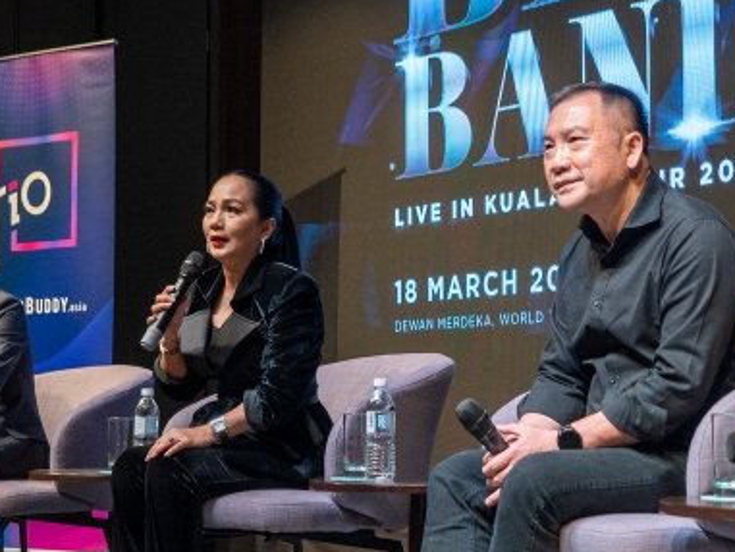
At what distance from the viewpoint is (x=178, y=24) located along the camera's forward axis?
791 cm

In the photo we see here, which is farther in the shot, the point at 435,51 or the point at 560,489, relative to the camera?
the point at 435,51

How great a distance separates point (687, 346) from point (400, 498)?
40.8 inches

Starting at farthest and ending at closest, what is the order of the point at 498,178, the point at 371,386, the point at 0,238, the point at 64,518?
1. the point at 0,238
2. the point at 498,178
3. the point at 64,518
4. the point at 371,386

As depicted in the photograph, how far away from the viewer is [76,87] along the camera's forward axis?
7.03m

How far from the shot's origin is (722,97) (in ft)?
16.1

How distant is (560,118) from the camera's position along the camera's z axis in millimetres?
3203

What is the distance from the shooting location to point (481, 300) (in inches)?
229

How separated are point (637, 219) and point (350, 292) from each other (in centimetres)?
346

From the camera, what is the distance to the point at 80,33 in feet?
27.8

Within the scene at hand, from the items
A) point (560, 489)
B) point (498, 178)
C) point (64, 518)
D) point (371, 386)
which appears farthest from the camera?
point (498, 178)

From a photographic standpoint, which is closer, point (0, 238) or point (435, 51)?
point (435, 51)

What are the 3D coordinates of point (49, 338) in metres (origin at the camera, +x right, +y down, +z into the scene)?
(-1.42, 0.28, 6.99)

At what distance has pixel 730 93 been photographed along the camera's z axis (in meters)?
4.88

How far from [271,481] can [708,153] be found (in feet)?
6.36

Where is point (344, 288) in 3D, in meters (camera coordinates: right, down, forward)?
(-0.09, 0.05, 6.53)

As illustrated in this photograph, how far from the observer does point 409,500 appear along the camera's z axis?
3517 mm

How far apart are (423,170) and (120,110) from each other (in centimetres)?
218

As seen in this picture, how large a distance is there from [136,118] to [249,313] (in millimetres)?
3814

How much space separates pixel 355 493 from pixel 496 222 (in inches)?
93.5

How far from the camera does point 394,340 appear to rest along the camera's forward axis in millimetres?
6266

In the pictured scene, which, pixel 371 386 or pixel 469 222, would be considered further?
pixel 469 222

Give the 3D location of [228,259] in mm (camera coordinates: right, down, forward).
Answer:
(-375, -44, 4209)
